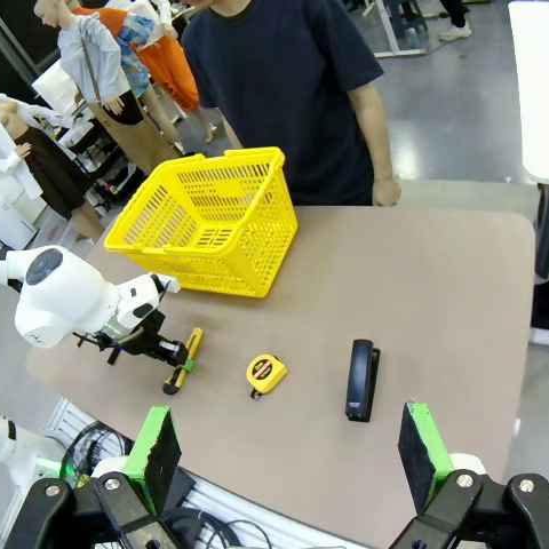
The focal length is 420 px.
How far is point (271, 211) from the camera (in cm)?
75.7
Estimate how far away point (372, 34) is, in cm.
348.4
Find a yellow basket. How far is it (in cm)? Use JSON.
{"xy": [209, 222], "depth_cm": 100.1}
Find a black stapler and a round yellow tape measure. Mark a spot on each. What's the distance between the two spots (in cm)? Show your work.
Black stapler: pixel (365, 357), depth ≈ 58.7 cm
Round yellow tape measure: pixel (265, 371), depth ≈ 67.8 cm
Gap in the image plane ≈ 15.2 cm
Depth gap = 67.8 - 58.7 = 9.1 cm
Total distance = √(gap in the image plane² + depth gap²) = √(15.2² + 9.1²) = 17.7 cm
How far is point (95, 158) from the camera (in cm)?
298.7
